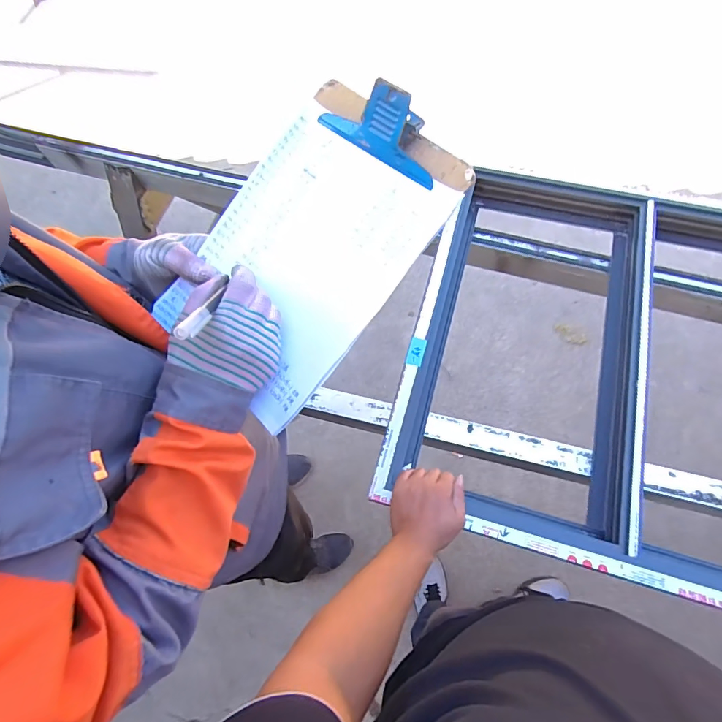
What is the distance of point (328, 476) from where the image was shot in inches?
56.34

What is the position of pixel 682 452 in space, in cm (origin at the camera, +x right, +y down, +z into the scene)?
(103.3, 29.5, 132.9)

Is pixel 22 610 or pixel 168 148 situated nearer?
pixel 22 610

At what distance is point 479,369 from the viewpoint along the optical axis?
154.4 centimetres

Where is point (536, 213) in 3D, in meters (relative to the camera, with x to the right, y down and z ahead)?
(0.373, -0.313, 0.878)

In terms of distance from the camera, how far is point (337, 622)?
39.9 cm

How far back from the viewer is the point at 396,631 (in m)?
0.434

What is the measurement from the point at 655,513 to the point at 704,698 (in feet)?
4.308

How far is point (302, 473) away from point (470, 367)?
724 mm

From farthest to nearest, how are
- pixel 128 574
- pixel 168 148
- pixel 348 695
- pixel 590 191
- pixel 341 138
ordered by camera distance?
pixel 168 148 → pixel 590 191 → pixel 341 138 → pixel 348 695 → pixel 128 574

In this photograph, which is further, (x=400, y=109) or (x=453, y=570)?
(x=453, y=570)

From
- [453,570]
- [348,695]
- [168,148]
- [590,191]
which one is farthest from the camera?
[168,148]

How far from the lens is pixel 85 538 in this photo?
0.320 m

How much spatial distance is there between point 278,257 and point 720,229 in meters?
0.893

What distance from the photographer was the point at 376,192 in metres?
0.417

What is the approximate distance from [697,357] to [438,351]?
1.357 metres

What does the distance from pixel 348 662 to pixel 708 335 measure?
5.900 ft

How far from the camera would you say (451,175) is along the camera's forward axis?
0.401 metres

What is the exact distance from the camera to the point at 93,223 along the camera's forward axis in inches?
78.65

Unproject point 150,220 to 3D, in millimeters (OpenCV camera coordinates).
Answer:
(-578, -386, 1134)

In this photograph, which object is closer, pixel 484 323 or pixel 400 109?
pixel 400 109

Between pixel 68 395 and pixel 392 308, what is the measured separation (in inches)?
54.15

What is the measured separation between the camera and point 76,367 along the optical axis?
315 mm
